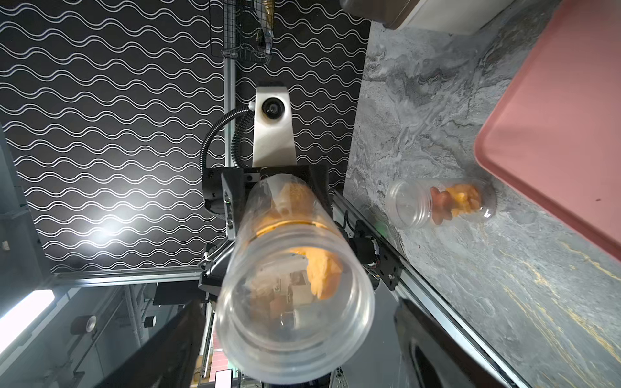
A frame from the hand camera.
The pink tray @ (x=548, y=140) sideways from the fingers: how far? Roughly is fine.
right 27 centimetres
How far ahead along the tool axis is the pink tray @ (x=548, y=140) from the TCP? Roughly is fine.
18 centimetres
